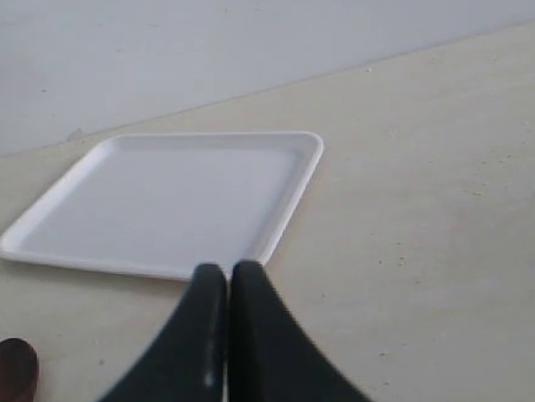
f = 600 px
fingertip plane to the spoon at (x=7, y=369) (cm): 21.7
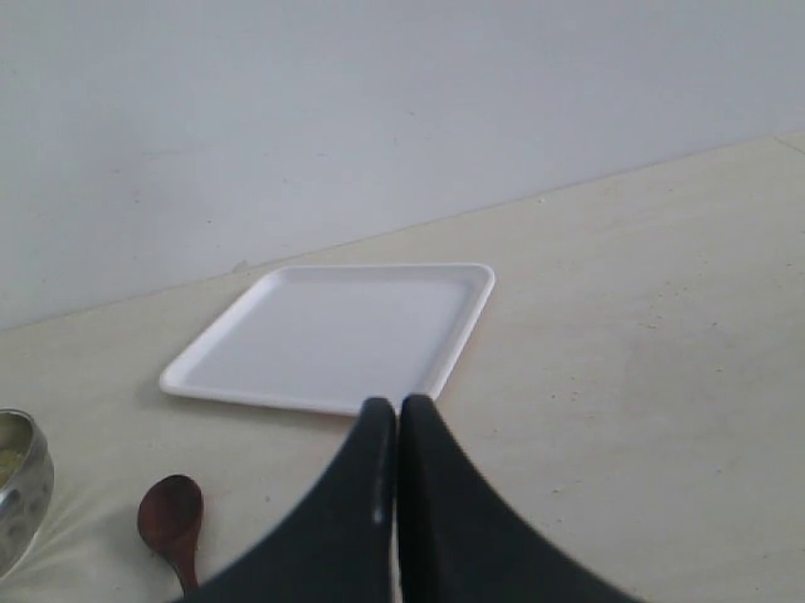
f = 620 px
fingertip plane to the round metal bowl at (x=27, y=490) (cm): 22.4
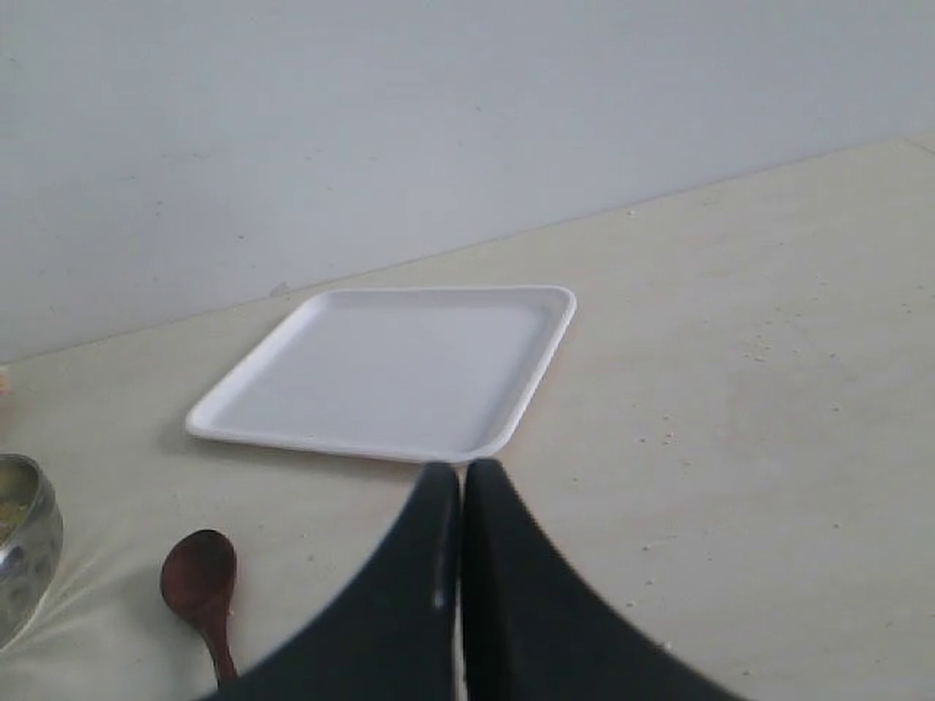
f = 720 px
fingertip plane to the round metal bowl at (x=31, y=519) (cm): 23.3
